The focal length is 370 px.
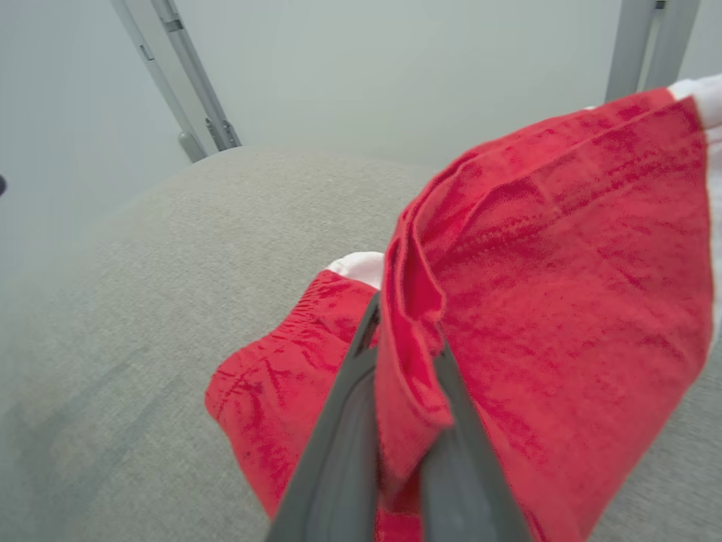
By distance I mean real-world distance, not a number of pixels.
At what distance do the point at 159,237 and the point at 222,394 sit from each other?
27.9cm

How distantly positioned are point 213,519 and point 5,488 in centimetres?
16.2

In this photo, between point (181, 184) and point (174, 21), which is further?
point (174, 21)

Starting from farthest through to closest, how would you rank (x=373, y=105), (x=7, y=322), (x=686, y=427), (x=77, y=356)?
(x=373, y=105) > (x=7, y=322) > (x=77, y=356) > (x=686, y=427)

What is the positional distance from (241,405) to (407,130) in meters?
0.670

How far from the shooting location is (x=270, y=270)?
303 mm

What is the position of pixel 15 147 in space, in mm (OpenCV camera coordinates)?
(-737, -263, 802)

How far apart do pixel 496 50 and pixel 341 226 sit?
41.1 centimetres

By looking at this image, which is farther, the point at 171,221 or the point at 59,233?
the point at 59,233

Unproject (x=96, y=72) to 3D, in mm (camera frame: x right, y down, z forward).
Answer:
(-604, -454, 858)

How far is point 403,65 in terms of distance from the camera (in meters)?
0.638

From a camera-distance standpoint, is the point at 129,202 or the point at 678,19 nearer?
the point at 678,19

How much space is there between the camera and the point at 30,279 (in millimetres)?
411

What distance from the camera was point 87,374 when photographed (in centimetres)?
27.7

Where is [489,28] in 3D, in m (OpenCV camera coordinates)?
(0.185, -0.349, 0.515)

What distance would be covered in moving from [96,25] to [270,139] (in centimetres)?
43.8

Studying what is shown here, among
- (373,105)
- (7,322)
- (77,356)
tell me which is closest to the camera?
(77,356)

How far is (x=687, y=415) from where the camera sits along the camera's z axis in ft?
0.514

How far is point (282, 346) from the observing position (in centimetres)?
18.1

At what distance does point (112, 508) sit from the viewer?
0.202 m

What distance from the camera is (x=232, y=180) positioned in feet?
1.522

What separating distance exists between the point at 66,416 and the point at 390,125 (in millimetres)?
676

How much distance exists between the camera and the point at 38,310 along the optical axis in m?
0.359
